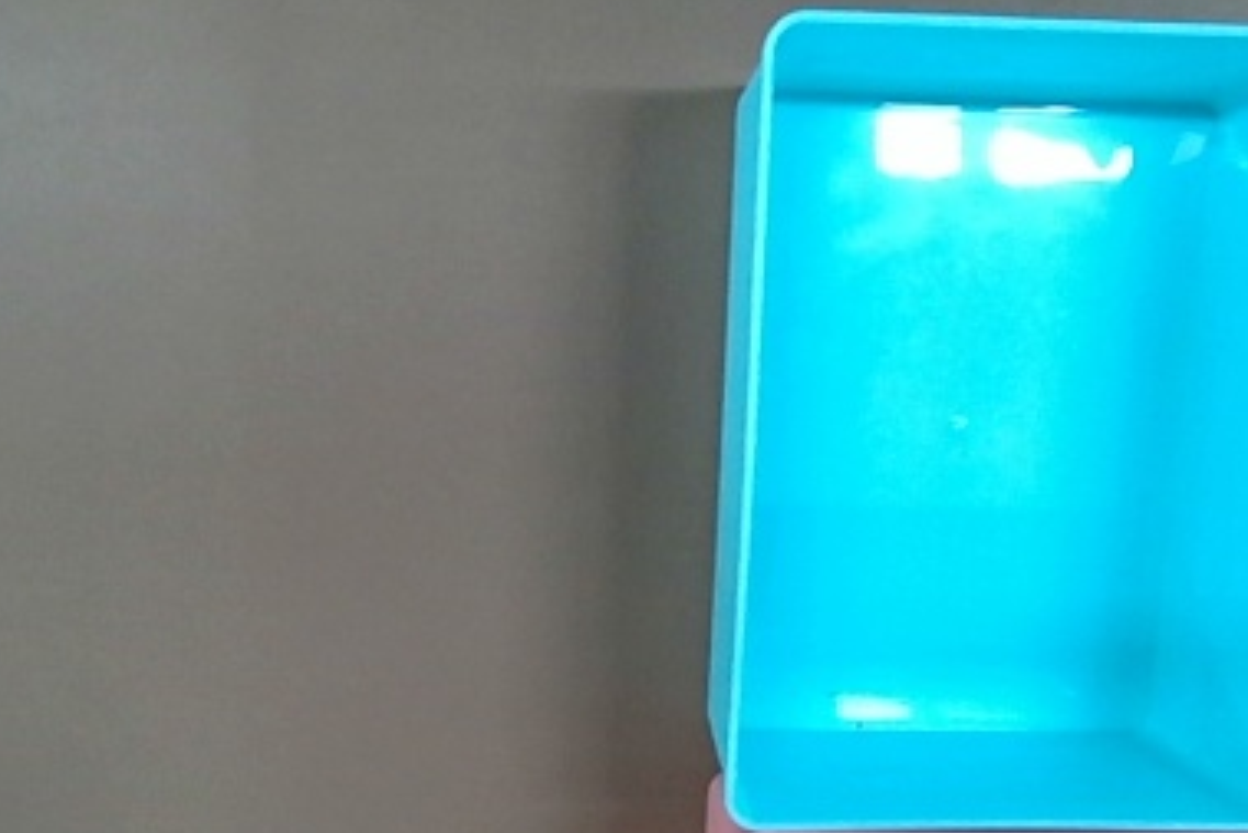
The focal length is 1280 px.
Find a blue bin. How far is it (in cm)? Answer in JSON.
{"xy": [1048, 261], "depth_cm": 58.7}
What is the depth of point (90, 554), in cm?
59.8
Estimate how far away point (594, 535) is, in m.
0.605
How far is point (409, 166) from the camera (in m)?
0.569
